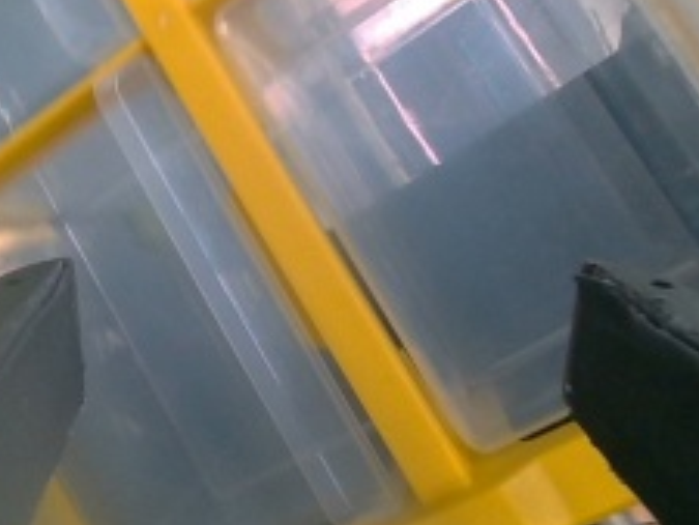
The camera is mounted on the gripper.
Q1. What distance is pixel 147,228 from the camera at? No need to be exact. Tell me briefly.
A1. About 6 inches from the camera.

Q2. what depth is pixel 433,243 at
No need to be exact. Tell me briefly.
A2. Looks like 6 inches.

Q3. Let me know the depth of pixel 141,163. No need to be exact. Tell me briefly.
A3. It's roughly 6 inches from the lens.

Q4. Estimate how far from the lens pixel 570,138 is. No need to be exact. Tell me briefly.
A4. 6 inches.

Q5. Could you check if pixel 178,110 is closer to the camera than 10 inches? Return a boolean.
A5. True

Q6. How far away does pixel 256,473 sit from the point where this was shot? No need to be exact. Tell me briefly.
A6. About 6 inches from the camera.

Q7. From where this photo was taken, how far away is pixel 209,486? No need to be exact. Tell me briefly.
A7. 6 inches from the camera.

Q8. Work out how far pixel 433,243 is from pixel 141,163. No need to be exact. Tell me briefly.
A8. Somewhere around 3 inches.

